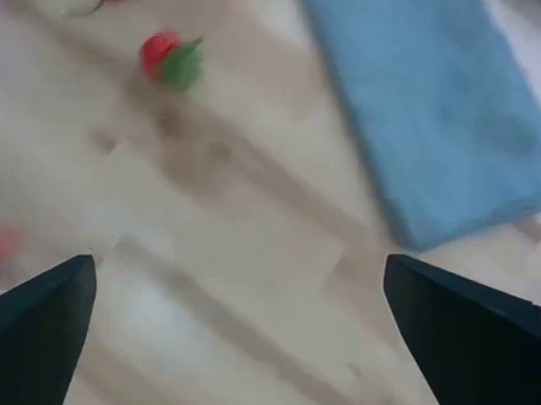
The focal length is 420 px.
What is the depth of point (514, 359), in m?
0.069
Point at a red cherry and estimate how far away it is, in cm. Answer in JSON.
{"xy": [165, 41], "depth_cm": 27.5}
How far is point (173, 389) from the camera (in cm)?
28.2
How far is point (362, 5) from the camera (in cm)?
29.3
